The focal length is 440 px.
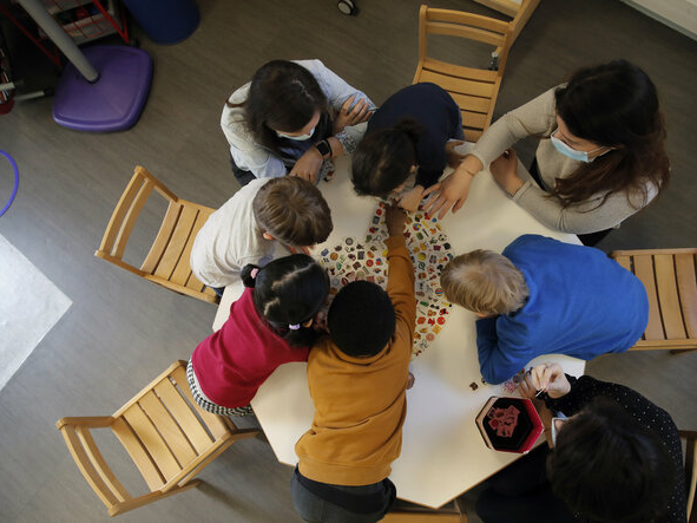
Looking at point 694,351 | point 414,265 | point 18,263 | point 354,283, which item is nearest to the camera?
point 354,283

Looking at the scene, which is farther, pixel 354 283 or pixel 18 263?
pixel 18 263

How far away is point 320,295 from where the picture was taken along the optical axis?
1.23 meters

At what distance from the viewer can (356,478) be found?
123cm

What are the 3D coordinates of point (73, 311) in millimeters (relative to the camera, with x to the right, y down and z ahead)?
(-1459, 263, 2364)

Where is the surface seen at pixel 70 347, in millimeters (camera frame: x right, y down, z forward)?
(-1442, 447, 2307)

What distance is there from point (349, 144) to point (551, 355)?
102 cm

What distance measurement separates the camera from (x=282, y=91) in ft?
4.28

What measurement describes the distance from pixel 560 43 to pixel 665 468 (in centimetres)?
236

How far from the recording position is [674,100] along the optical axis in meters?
2.37

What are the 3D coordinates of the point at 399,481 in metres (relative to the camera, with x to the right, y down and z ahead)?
(0.15, 0.67, 1.32)

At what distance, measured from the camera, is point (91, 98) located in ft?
8.57

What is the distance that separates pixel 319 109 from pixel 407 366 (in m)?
0.87

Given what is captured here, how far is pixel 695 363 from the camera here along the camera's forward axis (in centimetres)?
202

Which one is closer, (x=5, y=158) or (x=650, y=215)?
(x=650, y=215)

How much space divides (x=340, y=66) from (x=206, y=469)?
7.46 ft

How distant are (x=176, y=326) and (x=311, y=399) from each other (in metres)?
1.21

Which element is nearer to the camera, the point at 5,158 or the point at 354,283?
the point at 354,283

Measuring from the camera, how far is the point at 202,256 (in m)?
1.50

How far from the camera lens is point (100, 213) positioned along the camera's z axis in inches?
98.3

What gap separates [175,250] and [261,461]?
1.07 metres

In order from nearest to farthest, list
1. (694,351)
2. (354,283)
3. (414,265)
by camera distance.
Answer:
(354,283) → (414,265) → (694,351)

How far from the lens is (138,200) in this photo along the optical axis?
1713 mm
